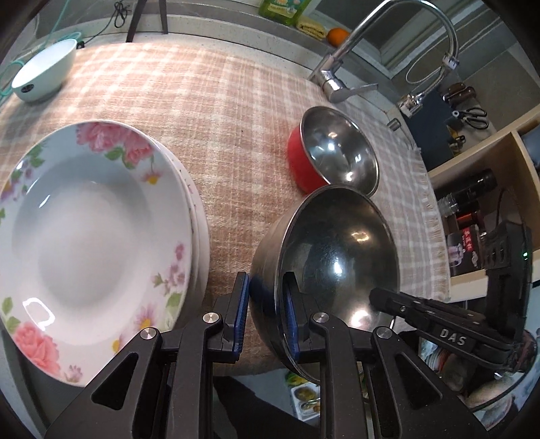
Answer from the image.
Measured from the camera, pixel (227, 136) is 20.6cm away.
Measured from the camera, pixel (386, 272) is 16.6cm away.
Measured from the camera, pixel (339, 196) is 15.1cm away.
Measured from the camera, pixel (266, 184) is 21.1cm away.
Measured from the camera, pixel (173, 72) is 20.4cm away.
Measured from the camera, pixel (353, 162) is 23.4cm away.
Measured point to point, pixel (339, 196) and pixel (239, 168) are 10.3cm apart.
